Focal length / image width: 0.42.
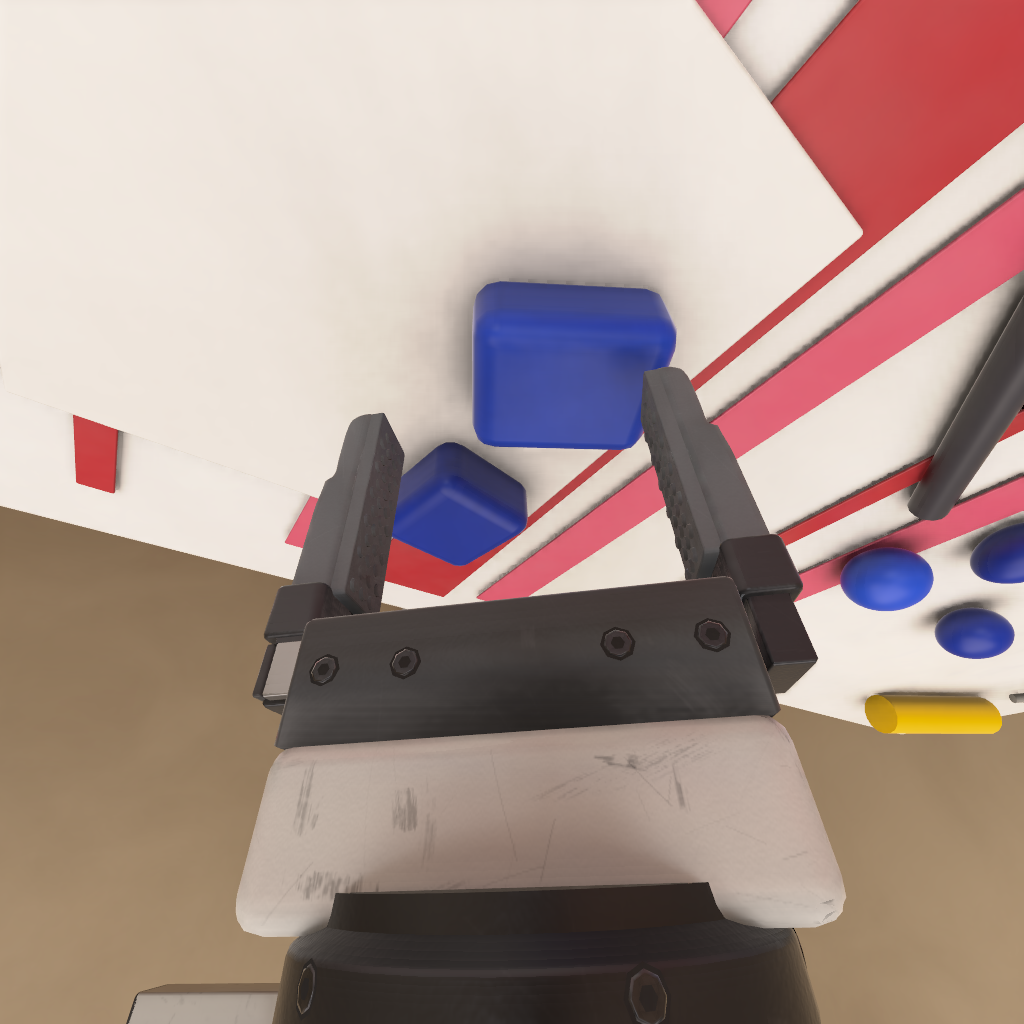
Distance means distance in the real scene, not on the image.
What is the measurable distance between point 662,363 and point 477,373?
5.4 centimetres

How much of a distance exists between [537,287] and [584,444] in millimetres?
51

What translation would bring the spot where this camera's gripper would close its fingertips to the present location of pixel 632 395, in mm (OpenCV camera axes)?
(36, -9, 14)

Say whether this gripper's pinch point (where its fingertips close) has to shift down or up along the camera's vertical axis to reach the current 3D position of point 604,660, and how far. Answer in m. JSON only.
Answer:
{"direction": "down", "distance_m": 0.048}

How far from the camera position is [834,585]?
0.302 metres

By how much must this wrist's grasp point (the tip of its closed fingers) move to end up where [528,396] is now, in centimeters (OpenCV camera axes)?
(0.4, -0.8, 1.3)

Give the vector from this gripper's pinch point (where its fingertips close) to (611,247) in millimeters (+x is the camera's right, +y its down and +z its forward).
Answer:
(27, -48, 2)

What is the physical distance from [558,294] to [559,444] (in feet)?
0.154

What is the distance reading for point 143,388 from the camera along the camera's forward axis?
16.2 cm

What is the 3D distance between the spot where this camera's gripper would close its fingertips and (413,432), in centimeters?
6.8

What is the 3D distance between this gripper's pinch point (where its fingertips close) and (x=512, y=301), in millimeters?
32

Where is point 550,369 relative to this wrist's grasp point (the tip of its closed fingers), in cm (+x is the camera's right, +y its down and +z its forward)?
(1.0, -1.4, 0.5)

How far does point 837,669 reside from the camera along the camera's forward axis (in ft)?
1.475

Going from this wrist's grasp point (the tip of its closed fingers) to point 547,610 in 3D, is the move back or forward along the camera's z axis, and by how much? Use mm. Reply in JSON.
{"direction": "back", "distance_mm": 57}

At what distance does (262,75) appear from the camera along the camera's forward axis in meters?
0.100

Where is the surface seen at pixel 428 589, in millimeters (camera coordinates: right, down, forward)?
(-53, 49, 290)

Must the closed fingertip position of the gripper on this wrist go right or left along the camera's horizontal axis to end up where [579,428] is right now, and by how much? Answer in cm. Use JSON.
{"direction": "right", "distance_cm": 2.2}

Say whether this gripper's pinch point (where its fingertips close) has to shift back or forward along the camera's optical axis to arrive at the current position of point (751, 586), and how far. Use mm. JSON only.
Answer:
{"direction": "back", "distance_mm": 52}

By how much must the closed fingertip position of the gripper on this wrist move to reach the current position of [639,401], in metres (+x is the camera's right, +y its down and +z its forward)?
(0.039, -0.008, 0.016)

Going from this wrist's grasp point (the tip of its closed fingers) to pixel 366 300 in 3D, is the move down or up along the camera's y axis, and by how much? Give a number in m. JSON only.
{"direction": "up", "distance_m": 0.037}
